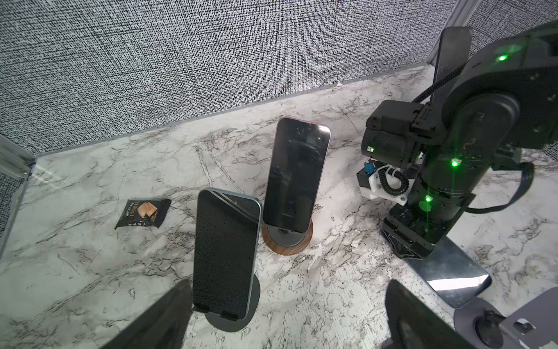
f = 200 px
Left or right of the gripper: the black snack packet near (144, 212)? Left.
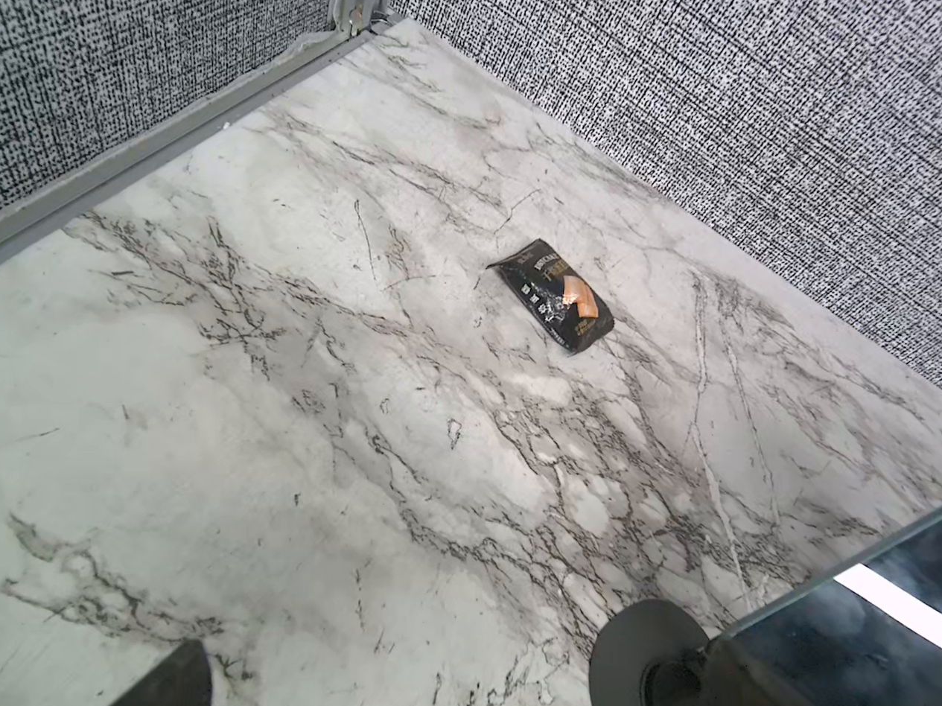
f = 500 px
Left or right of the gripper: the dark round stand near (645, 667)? Right.
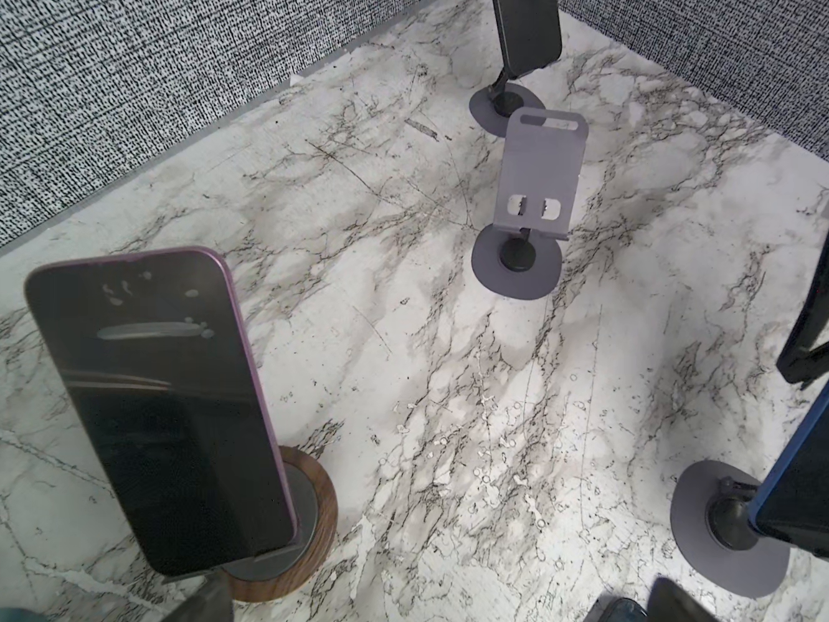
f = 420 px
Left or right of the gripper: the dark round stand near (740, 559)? Right.
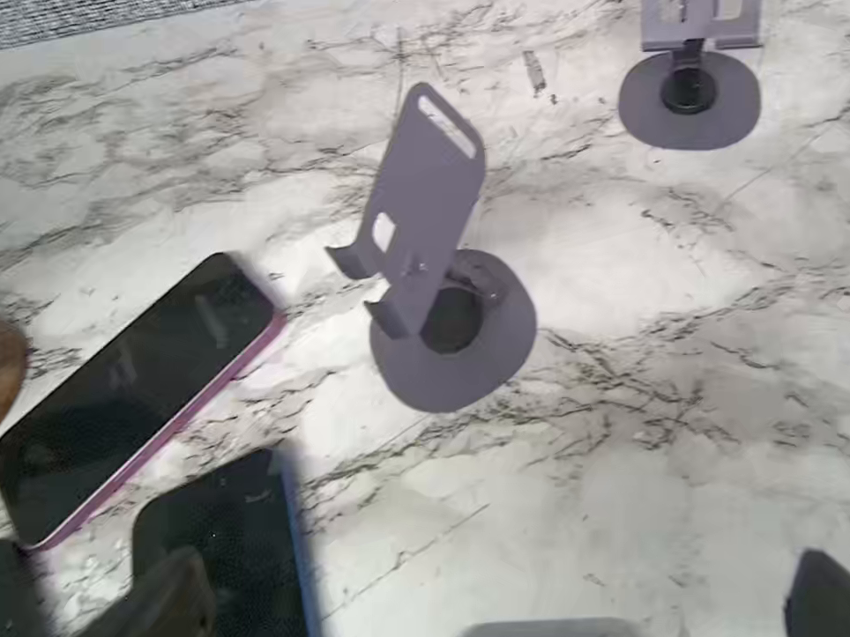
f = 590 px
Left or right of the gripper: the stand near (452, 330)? Left.
